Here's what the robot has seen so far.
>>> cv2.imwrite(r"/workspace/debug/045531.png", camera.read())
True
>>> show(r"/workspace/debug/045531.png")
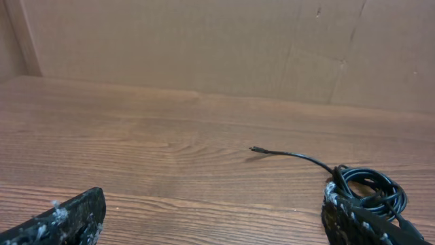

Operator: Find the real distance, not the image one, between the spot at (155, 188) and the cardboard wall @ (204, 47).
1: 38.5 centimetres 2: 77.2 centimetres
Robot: 1: 38.5 centimetres
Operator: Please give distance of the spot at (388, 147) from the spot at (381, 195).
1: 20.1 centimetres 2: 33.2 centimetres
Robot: 1: 20.1 centimetres
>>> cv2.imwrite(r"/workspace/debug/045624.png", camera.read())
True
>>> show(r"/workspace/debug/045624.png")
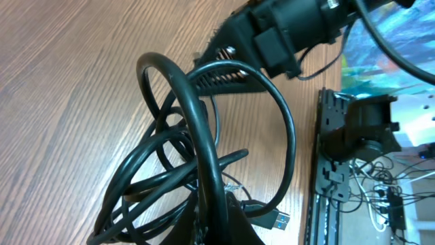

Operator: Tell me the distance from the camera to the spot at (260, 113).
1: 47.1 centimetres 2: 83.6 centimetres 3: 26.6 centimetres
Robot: 1: 47.1 centimetres
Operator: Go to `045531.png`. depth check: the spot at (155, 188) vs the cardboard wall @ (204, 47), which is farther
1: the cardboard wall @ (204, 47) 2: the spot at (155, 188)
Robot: 1: the cardboard wall @ (204, 47)
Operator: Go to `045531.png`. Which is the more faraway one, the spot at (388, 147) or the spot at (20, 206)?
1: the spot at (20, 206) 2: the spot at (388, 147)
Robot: 2: the spot at (388, 147)
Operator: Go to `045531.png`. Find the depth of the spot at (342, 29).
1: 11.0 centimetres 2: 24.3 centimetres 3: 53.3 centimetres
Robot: 3: 53.3 centimetres
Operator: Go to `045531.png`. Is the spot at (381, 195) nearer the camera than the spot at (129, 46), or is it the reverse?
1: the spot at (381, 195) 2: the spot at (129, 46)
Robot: 1: the spot at (381, 195)
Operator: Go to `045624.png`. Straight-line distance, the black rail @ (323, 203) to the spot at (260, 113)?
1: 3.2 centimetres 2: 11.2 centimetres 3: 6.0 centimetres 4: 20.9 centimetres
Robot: 4: 20.9 centimetres
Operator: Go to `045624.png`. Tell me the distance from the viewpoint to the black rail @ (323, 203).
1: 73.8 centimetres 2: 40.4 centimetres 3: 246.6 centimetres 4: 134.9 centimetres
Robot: 2: 40.4 centimetres
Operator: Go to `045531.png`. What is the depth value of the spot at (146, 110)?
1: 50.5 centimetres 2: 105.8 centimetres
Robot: 1: 50.5 centimetres
